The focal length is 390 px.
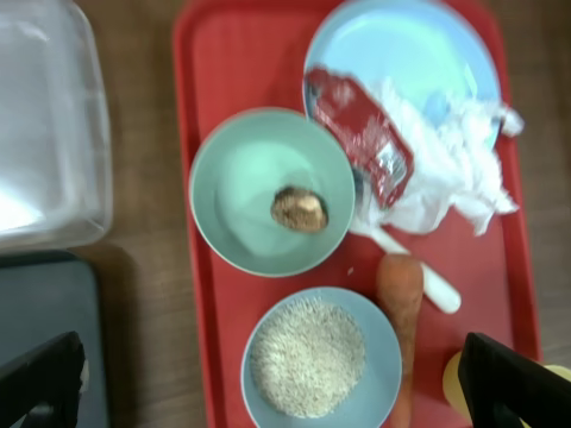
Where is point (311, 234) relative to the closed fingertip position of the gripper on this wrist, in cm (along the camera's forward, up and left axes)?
(22.2, 1.7, -2.4)

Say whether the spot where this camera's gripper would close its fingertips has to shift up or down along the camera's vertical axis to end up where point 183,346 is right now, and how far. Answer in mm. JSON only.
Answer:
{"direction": "down", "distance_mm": 71}

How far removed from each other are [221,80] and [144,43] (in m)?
0.069

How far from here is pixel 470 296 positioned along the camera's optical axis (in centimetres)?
35.7

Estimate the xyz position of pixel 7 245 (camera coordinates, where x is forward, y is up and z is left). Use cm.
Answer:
(27.5, -2.3, 20.4)

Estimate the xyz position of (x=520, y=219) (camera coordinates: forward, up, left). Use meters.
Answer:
(0.359, -0.005, -0.216)

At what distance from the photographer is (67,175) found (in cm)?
28.6

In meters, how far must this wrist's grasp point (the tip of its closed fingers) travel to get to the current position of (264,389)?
0.229

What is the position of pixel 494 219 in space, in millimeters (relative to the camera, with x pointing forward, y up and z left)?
(369, -5, -197)

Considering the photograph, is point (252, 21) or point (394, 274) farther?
point (252, 21)

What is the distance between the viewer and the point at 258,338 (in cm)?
30.2

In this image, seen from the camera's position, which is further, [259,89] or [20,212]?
[259,89]

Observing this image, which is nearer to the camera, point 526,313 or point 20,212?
point 20,212

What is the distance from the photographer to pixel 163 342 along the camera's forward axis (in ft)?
0.982

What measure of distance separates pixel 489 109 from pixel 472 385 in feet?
1.002

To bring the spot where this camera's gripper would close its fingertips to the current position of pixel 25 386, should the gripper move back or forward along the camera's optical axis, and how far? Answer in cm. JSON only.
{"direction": "back", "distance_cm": 2.3}

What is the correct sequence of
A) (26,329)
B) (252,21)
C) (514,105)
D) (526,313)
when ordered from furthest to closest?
(514,105) → (526,313) → (252,21) → (26,329)

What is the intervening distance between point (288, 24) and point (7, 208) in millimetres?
270

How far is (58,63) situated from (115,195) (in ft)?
0.359

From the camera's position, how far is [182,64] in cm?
30.4

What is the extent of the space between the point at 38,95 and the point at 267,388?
28.6cm

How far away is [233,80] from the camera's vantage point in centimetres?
32.3

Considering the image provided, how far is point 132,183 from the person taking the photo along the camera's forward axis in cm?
30.3

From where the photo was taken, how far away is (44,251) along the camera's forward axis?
0.878 feet

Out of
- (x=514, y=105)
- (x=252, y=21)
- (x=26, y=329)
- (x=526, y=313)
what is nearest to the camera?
(x=26, y=329)

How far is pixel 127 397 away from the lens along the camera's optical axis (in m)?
0.291
